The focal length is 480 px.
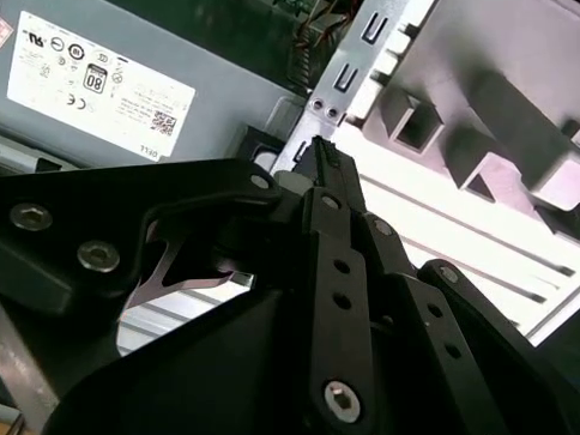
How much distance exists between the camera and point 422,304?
0.094 m

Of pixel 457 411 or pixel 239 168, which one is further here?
pixel 239 168

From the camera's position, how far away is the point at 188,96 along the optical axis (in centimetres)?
20.9

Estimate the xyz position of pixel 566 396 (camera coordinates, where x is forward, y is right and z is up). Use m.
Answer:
(0.090, 0.052, -0.034)

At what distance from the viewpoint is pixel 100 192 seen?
0.088m

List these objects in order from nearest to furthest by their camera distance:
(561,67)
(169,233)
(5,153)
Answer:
(169,233)
(5,153)
(561,67)

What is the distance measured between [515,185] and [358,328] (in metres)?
0.370

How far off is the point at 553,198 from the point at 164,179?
0.219 meters

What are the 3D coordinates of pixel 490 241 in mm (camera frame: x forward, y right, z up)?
(441, 187, -22)

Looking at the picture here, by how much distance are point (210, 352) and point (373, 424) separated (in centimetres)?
2.5

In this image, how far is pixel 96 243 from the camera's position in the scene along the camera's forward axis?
0.077 metres

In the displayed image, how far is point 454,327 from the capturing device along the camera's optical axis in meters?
0.092

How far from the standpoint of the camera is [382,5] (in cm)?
17.1

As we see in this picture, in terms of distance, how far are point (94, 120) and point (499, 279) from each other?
401mm

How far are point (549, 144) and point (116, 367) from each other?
9.83 inches

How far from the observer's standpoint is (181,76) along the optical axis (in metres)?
0.204

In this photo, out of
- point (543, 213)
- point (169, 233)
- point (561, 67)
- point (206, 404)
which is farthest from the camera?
point (543, 213)

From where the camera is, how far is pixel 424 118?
34.9 centimetres

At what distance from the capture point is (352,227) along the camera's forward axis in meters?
0.125

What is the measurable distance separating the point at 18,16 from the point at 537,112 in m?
0.280

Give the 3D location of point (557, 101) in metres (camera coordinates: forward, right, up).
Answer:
(0.355, 0.204, 0.089)

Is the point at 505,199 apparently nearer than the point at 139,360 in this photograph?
No

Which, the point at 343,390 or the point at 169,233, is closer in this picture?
the point at 343,390
